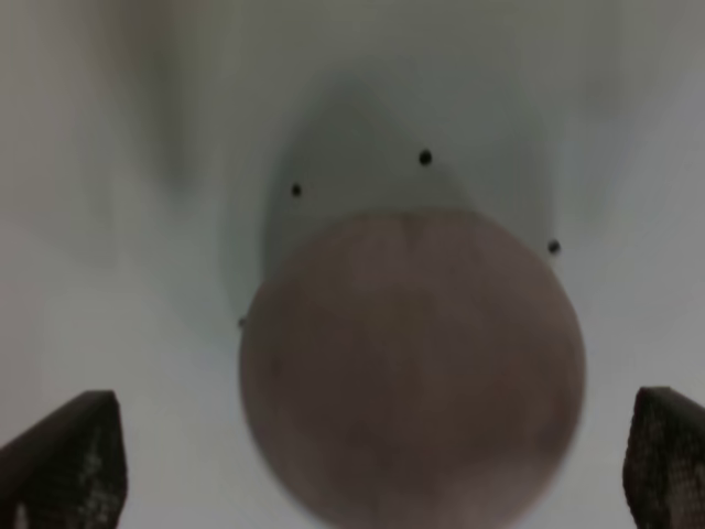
Looking through the camera, the point at <308, 43> is about 15.7 cm away.
Measured in 3D, the distance from the peach seen at <412, 364> to the point at <592, 347> is 6.8 cm.
The camera is separated from the peach seen at <412, 364> by 12.1 cm.
